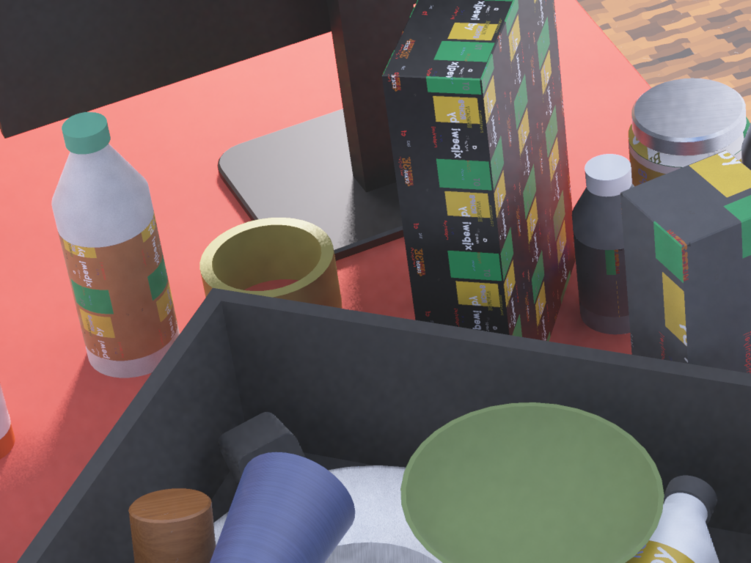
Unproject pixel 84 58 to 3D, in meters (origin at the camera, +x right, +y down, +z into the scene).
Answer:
(-0.198, -0.152, 1.698)

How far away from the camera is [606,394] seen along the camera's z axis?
1.475 meters

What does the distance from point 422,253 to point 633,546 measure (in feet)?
0.854

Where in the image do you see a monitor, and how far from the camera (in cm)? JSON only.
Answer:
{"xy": [204, 36], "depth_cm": 172.8}

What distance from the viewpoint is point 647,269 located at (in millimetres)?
1471

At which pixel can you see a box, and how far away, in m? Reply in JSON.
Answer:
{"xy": [482, 164], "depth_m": 1.481}

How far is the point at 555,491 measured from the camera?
1.422m

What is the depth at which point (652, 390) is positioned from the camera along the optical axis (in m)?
1.459

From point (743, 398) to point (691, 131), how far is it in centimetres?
29.1

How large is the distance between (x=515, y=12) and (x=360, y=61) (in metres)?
0.263

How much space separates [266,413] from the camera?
155.4cm

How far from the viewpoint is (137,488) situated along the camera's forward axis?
148.3 centimetres

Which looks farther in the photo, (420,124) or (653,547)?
(420,124)

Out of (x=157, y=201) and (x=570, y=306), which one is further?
(x=157, y=201)

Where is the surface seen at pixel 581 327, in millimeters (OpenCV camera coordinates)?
(139, 31, 1683)

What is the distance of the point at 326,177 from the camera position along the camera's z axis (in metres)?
1.843

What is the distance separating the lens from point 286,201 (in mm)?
1825

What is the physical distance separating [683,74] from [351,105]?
1421 millimetres
